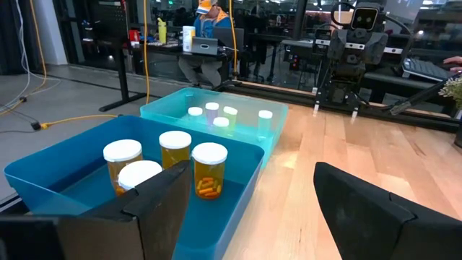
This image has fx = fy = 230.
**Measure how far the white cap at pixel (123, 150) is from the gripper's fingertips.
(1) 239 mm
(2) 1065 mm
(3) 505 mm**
1

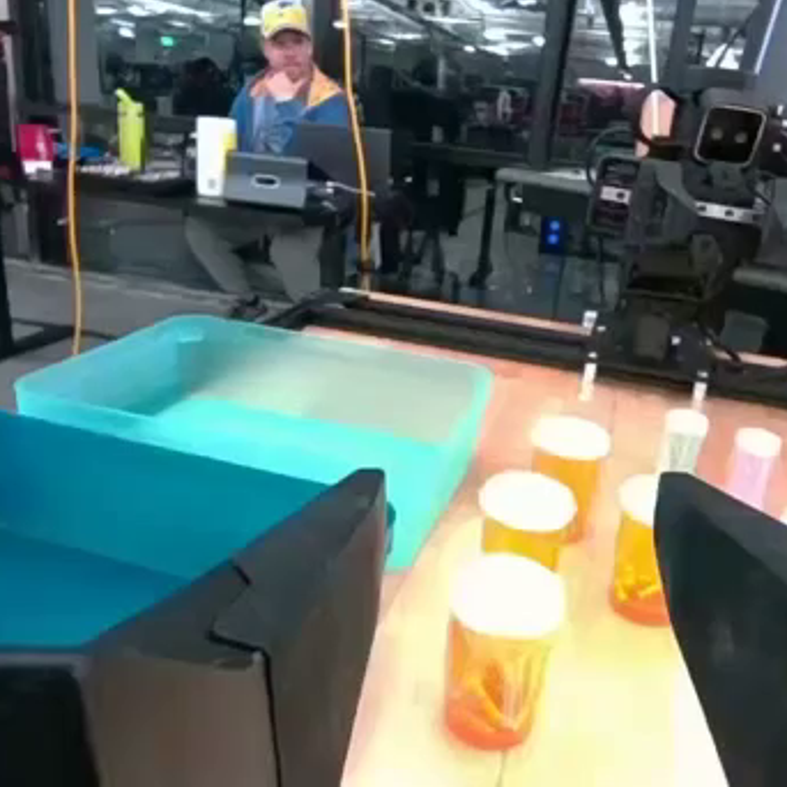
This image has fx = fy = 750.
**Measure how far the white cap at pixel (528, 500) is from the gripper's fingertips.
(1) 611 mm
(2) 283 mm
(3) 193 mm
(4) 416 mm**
2

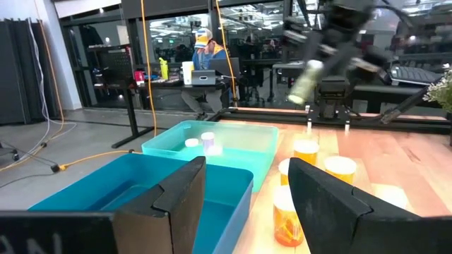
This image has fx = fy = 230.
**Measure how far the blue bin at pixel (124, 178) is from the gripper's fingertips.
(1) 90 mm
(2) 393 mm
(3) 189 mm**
2

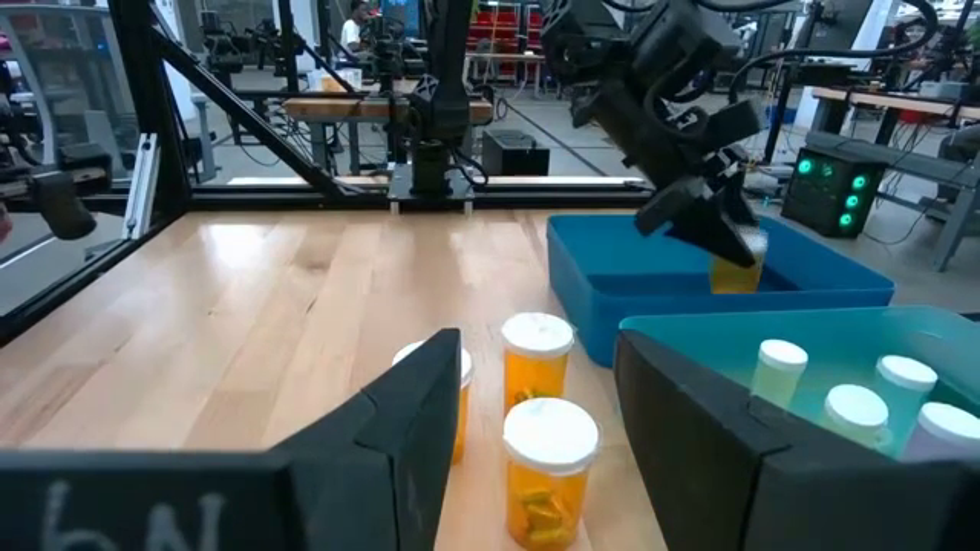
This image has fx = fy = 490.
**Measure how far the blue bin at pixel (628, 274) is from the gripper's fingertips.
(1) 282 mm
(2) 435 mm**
2

